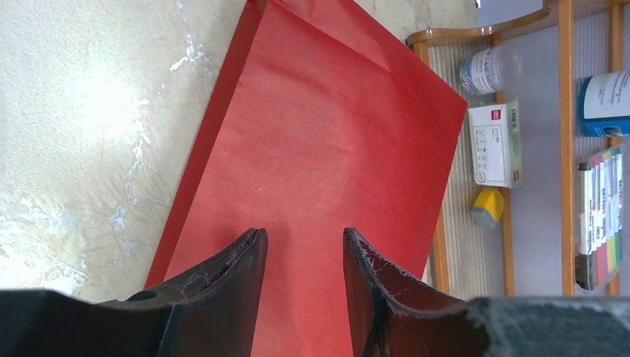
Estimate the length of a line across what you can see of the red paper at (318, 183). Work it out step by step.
True span ≈ 23.4 cm
Edge pixels: (196, 140), (434, 224)
Span in pixels = sqrt((434 - 196)^2 + (224 - 140)^2) = 252 px
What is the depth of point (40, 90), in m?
0.221
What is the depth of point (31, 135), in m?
0.220
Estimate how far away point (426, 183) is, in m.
0.306
